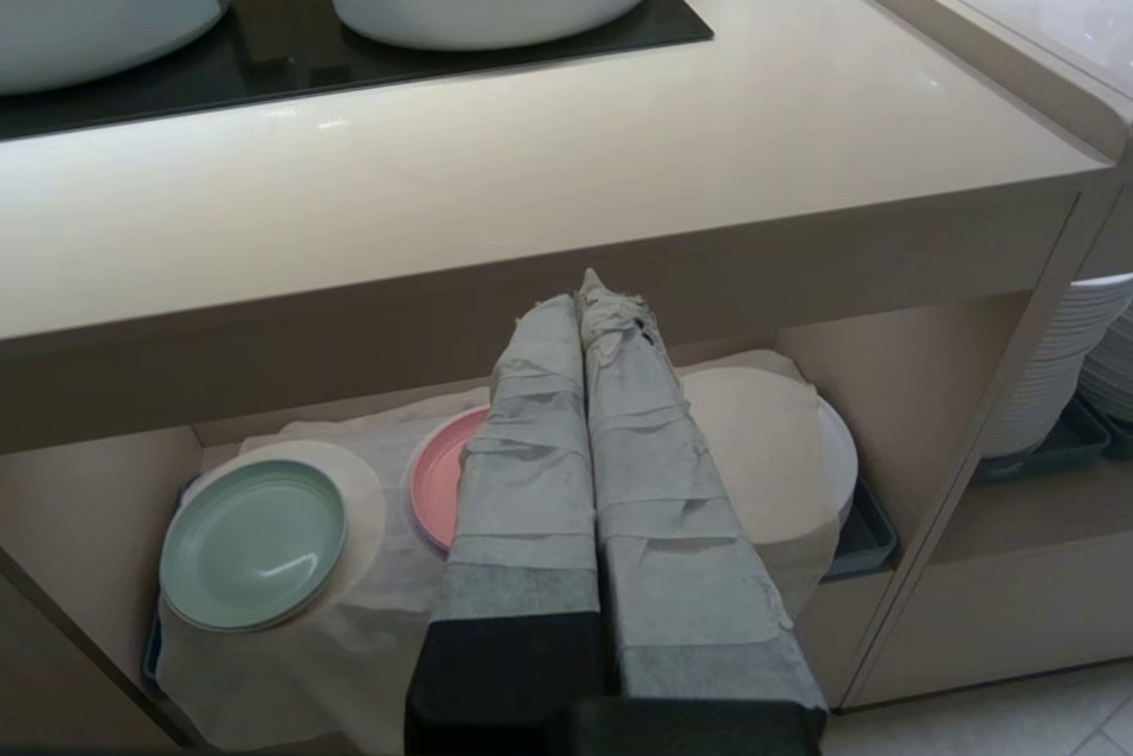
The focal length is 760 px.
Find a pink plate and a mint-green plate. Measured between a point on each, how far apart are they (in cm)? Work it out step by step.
Pink plate: at (437, 457), depth ≈ 84.3 cm
Mint-green plate: at (253, 546), depth ≈ 78.7 cm
Difference across the image ≈ 20.5 cm
Depth difference = 84.3 − 78.7 = 5.6 cm
Total distance = √(difference across the image² + depth difference²) = √(20.5² + 5.6²) = 21.3 cm
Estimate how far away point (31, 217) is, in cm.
51.8
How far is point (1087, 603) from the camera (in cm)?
94.1
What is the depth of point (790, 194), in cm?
46.0
